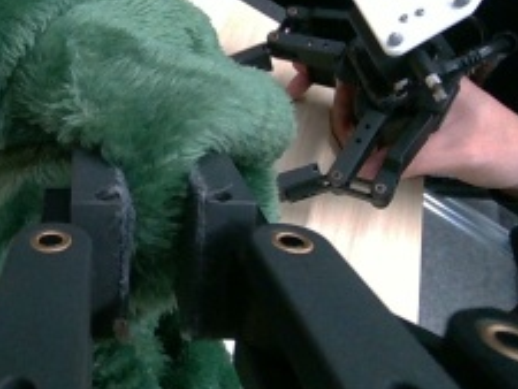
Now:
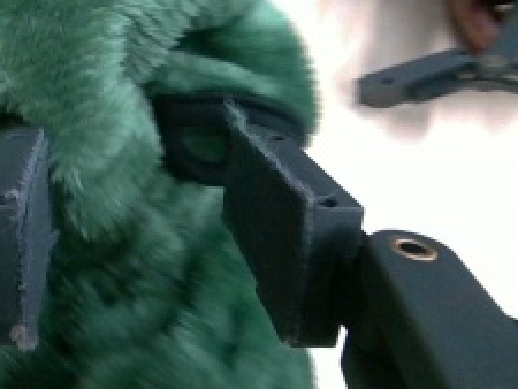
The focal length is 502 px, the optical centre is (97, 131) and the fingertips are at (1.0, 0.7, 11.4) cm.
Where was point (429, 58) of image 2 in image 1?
[299, 170]
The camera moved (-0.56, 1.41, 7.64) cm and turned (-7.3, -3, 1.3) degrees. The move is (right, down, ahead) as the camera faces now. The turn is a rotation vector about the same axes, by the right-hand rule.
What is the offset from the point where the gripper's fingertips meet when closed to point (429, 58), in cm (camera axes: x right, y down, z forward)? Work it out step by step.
Same point in image 1: (299, 170)
Lens distortion: small
Corrected for the turn = (299, 170) rotated by (7.3, 3, -1.3) degrees = (330, 101)
Parallax in x = 330 - 429 = -99 px
Pixels from centre = 330 - 97 = 233 px
Depth = (focal length * move right - pixels from centre * move ahead) / parallax = (502 * (-0.56) - 233 * 7.64) / (-99) = (-281.12 - 1780.12) / (-99) = -2061.24 / (-99) = 20.8 cm
Right of the camera: about 13.9 cm
Down from the camera: about -3.1 cm
Offset = (right, down, depth) - fingertips = (13.9, -3.1, 20.8) - (1.0, 0.7, 11.4) = (12.9, -3.8, 9.4) cm
If I closed now, would that point be between the fingertips? no
